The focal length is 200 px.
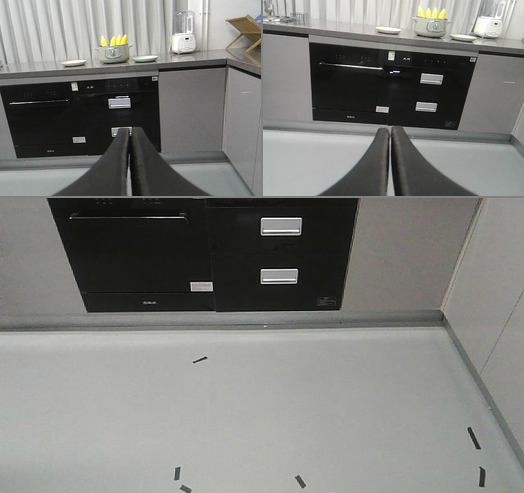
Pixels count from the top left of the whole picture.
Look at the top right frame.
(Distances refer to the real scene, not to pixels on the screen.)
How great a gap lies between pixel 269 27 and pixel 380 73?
77.2cm

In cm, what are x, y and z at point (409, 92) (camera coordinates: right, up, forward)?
(15.5, -2.3, 153.6)

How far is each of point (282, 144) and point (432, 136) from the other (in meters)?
1.163

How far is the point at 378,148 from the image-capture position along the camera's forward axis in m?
0.091

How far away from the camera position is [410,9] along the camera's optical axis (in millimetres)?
1865

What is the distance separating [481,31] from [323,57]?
1369 millimetres

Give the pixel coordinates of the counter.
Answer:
(344, 29)

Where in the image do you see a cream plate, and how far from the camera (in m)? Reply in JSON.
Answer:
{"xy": [388, 29], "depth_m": 1.556}

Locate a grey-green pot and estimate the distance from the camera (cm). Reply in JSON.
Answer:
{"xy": [430, 27], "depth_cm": 142.6}

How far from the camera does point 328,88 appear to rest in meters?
1.488

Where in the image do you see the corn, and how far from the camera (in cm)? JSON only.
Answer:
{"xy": [428, 13], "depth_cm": 157.8}

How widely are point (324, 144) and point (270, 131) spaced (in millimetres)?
463

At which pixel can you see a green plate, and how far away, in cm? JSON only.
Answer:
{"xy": [463, 37], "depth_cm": 144.1}

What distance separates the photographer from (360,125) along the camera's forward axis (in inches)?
64.57

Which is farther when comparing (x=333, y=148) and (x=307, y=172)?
(x=333, y=148)

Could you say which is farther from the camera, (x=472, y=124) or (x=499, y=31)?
(x=499, y=31)

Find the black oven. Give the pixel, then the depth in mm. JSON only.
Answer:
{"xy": [348, 81], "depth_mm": 1475}

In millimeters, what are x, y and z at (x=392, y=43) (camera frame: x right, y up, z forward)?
(25, 314, 1382)

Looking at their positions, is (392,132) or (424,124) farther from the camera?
(424,124)

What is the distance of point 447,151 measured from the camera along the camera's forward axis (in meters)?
1.579

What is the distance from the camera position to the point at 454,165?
1.438 m

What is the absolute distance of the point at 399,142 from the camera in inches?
3.77

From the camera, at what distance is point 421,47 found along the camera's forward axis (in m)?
1.400
